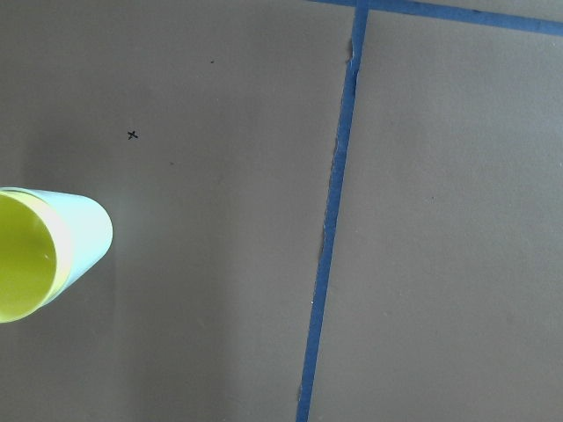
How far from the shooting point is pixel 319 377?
1.115ft

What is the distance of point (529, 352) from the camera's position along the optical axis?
340mm

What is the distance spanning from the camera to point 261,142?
32.1 centimetres

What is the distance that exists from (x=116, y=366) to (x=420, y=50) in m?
0.353

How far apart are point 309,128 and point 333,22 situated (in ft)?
0.272

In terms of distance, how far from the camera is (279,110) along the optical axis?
31.9 cm

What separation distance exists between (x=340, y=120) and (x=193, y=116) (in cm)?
11.6

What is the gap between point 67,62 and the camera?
314 mm

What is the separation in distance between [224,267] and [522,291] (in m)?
0.245

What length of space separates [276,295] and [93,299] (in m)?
0.149

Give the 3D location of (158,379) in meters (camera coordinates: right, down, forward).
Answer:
(-0.103, 0.141, 0.339)

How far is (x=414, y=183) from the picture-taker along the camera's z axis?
0.325 metres

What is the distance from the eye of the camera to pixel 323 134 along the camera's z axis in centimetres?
32.1

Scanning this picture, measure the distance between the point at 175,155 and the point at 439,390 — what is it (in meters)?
0.293

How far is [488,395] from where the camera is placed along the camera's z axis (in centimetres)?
34.3

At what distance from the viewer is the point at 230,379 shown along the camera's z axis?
0.339 m

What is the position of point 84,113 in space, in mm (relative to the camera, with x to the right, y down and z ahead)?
(-154, -75, 317)

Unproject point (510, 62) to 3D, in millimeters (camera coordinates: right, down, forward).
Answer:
(178, -115, 317)
